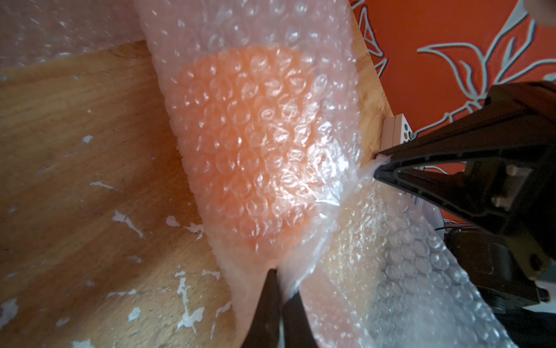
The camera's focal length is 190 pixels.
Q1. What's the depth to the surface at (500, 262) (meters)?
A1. 0.258m.

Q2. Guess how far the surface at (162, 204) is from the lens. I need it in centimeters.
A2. 13.0cm.

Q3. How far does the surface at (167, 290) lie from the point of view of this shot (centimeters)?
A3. 12.5cm.

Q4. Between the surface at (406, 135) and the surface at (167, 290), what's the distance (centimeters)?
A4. 42.1cm.

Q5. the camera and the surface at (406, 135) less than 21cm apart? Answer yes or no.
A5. No.

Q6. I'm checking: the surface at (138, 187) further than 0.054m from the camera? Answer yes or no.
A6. Yes.

